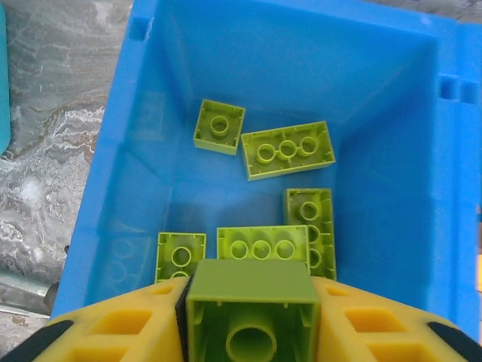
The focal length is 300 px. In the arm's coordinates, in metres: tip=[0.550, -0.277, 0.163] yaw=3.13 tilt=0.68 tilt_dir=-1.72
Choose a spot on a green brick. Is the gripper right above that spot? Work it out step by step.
Green brick: pixel (251, 283)
Spot straight below the gripper: (248, 292)
Offset right in the image ≈ -0.001 m
Offset up in the image ≈ 0.005 m
Image right, in the arm's axes = (cos(yaw), sin(yaw)) = (cos(3.13), sin(3.13)) = (-1.000, 0.012)
Image up, in the arm's axes = (-sin(yaw), cos(yaw)) = (-0.012, -1.000)
Move = offset right × image right + offset up × image up = -0.001 × (-1.000, 0.012) + 0.005 × (-0.012, -1.000) = (0.001, -0.005) m
New position = tip + move = (0.550, -0.277) + (0.001, -0.005) = (0.551, -0.282) m
Length of the move = √(0.001² + (-0.005)²) = 0.005 m
Lined up (within 0.02 m)? 0.005 < 0.02, so yes
